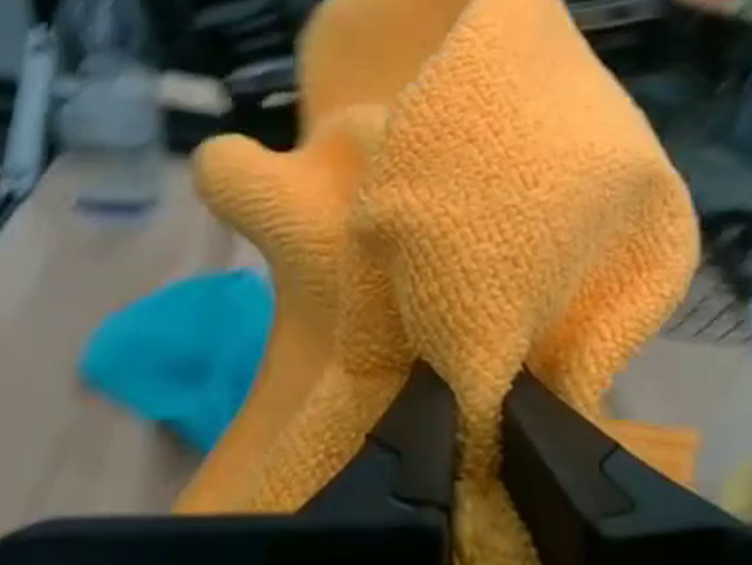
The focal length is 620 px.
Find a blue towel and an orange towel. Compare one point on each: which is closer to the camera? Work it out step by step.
Blue towel: pixel (175, 349), depth ~ 40.8 cm
Orange towel: pixel (467, 223), depth ~ 9.5 cm
Compare the depths: 9.5 < 40.8
Closer: orange towel
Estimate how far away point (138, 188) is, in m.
0.520
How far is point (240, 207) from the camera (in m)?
0.124
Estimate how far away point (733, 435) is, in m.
0.509
